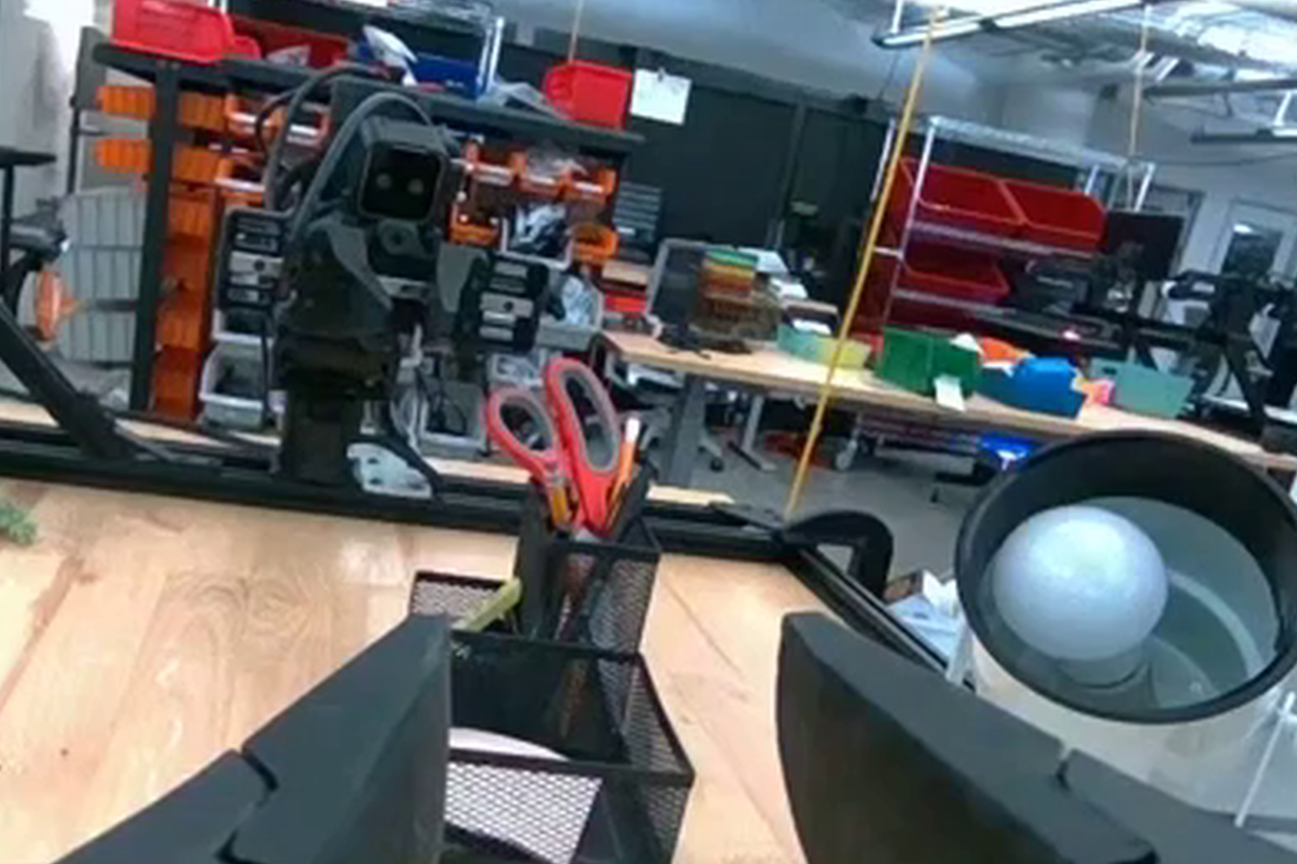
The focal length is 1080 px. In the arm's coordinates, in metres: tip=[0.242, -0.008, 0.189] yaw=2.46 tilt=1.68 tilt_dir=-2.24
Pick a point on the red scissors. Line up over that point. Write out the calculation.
Red scissors: at (577, 435)
Where the gripper would land: below the image
Offset right in the image ~ 0.038 m
Offset up in the image ~ 0.438 m
Image right, in the arm's axes = (cos(yaw), sin(yaw)) = (cos(2.46), sin(2.46)) = (-0.777, 0.630)
Image up, in the arm's axes = (-sin(yaw), cos(yaw)) = (-0.630, -0.777)
Move = offset right * image right + offset up * image up = 0.038 * (-0.777, 0.630) + 0.438 * (-0.630, -0.777) = (-0.305, -0.316) m
Goal = tip + move = (0.242, -0.008) + (-0.305, -0.316) = (-0.063, -0.324) m
Length of the move = sqrt((-0.305)**2 + (-0.316)**2) = 0.439 m
Lined up before moving (within 0.02 m)? 0.439 >= 0.02, so no
